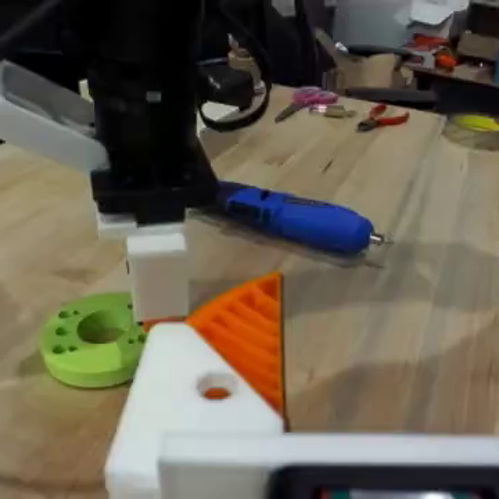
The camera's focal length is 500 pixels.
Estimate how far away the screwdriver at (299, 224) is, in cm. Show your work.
True span ≈ 4.5 cm
Edge pixels: (295, 241), (306, 198)
Span in the image = √((306 - 295)² + (241 - 198)²) = 44 px
Depth = focal length · true span / span in the image = 500 · 4.5 / 44 = 51.1 cm
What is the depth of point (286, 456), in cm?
9.8
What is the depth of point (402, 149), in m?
0.772
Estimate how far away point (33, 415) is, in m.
0.331
